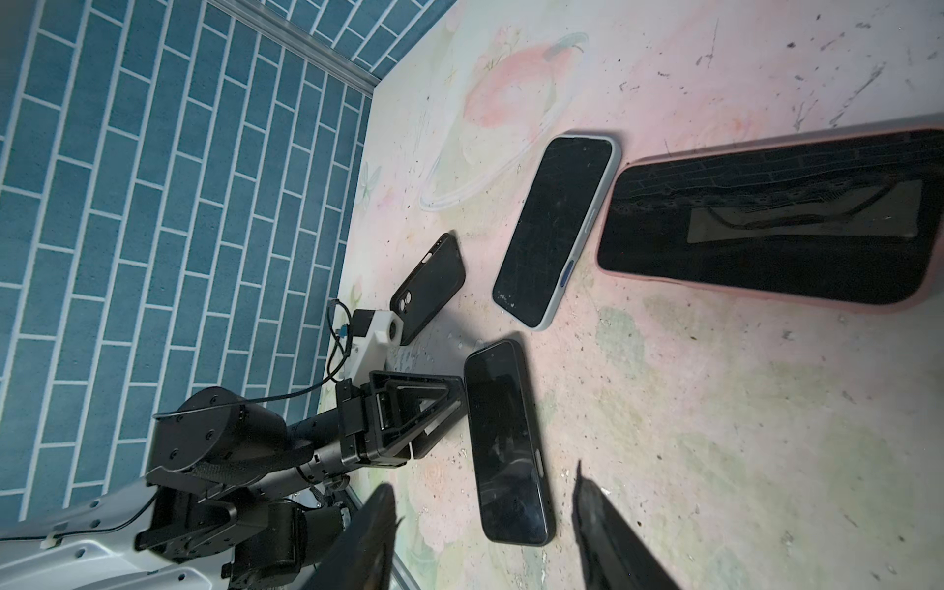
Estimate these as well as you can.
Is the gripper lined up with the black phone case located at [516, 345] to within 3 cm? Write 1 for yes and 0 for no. 0
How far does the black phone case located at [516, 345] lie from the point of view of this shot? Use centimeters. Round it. 29
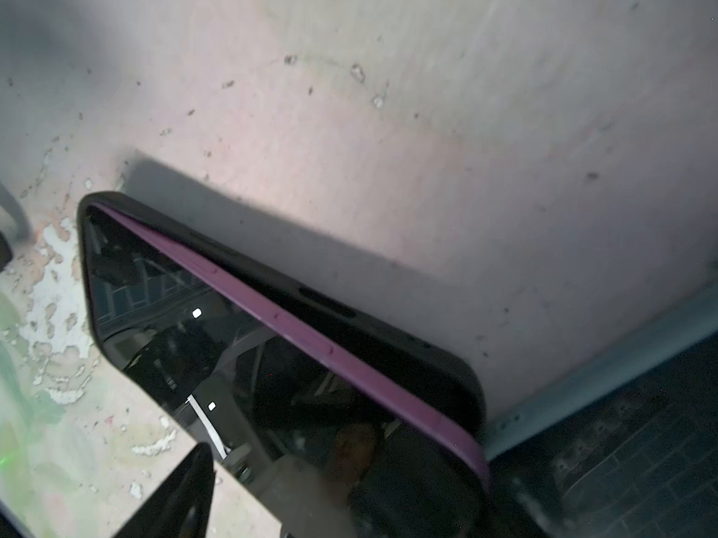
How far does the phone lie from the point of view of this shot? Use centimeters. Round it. 8
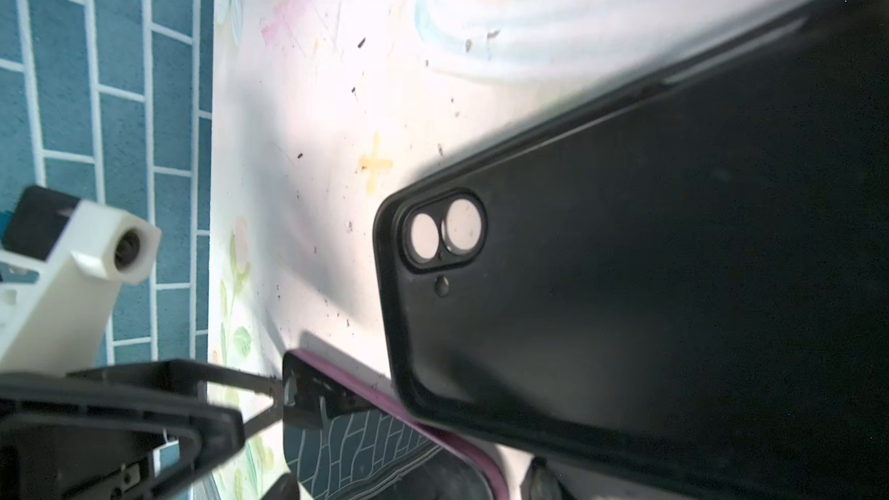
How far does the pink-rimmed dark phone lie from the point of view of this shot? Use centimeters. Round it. 13
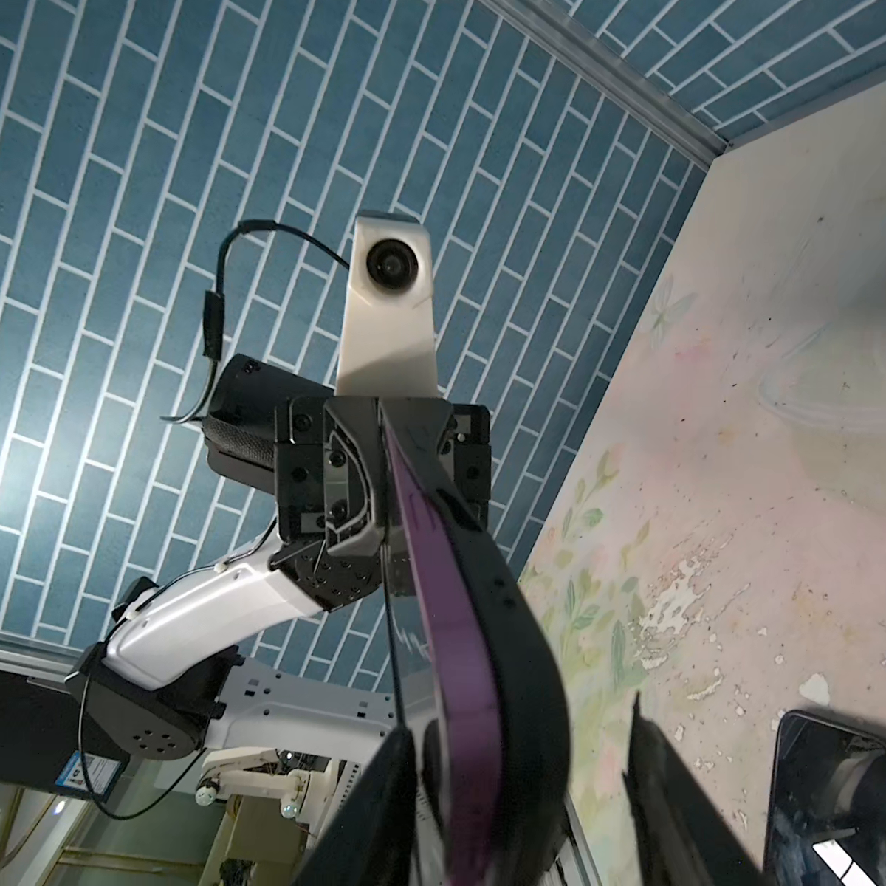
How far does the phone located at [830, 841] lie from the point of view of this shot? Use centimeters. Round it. 28
